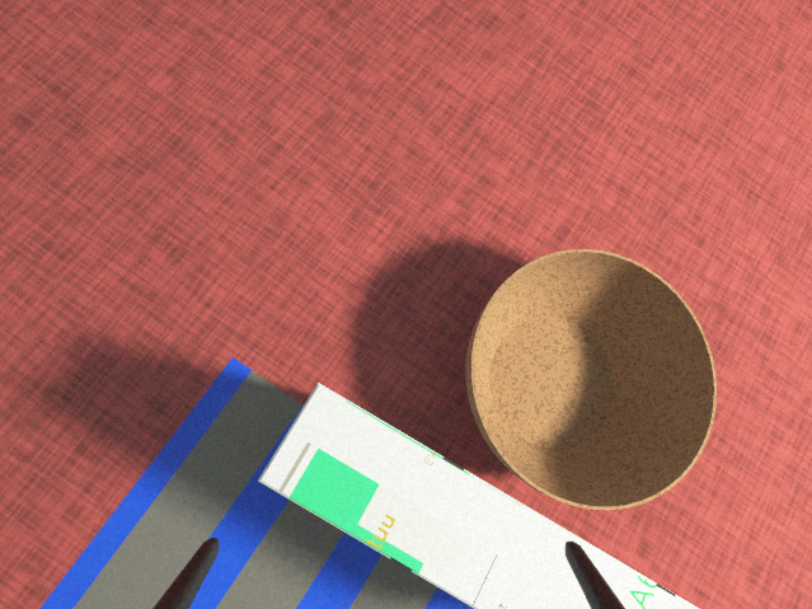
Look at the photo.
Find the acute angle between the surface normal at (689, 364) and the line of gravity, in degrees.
80 deg

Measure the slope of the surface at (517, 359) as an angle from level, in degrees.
0 deg

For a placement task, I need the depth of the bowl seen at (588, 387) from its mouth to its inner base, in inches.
1.9in

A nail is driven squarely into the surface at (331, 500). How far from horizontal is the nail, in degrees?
90 deg

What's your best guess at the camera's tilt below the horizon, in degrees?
75 deg

